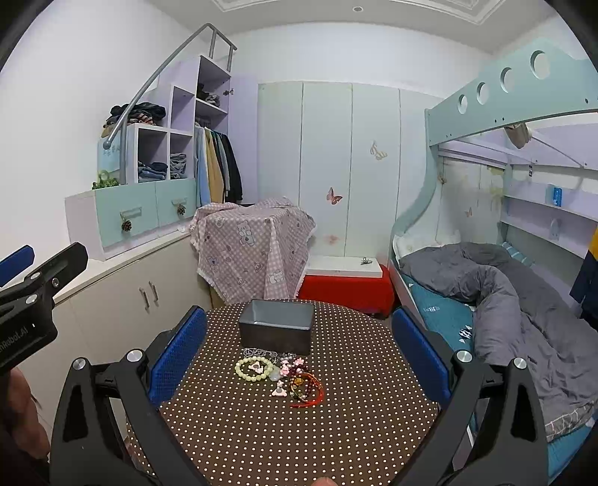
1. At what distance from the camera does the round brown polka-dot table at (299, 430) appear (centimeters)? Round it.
25
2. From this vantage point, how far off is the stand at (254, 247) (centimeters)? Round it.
119
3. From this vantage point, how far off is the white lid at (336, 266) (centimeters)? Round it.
169
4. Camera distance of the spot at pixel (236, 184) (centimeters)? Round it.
166
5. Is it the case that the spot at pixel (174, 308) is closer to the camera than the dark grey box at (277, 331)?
No.
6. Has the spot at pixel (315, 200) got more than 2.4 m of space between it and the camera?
No.
